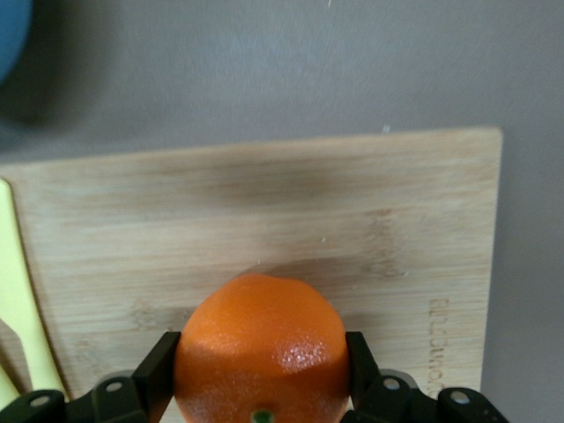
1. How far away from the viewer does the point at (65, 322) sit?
about 18 cm
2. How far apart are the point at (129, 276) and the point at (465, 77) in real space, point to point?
about 19 cm
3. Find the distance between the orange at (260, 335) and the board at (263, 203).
about 6 cm
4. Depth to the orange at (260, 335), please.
about 12 cm
